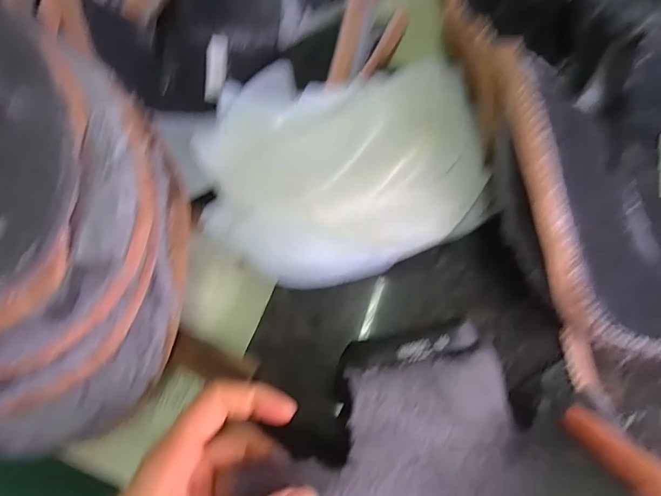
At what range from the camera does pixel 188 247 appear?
0.31 metres

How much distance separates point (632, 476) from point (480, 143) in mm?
215

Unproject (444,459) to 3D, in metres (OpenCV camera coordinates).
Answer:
(0.064, 0.119, 0.244)

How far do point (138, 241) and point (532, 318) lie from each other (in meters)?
0.26

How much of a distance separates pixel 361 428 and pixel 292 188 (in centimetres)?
16.4

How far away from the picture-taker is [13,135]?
23.6 cm

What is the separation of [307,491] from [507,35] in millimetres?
401

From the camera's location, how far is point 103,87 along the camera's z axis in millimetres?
265

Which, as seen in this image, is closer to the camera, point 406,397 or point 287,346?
point 406,397

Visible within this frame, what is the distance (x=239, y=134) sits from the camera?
1.124 ft

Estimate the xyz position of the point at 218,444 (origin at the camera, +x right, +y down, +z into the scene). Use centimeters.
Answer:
(-6.4, 11.2, 24.6)

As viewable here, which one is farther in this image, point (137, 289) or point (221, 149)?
point (221, 149)

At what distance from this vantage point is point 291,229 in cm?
29.8

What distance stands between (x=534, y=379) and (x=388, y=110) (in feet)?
0.70

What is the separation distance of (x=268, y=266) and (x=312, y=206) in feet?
0.17

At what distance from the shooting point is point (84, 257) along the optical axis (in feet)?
0.73

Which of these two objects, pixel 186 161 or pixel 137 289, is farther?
pixel 186 161

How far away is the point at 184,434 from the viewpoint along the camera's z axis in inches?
8.75

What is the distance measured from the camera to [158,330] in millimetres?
271

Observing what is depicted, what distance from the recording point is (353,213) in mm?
289

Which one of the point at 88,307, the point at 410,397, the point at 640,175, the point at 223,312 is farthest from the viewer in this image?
the point at 223,312

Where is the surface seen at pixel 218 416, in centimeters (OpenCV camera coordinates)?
(-6.1, 9.1, 23.4)

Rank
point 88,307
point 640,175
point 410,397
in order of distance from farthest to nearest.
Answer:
point 640,175
point 410,397
point 88,307
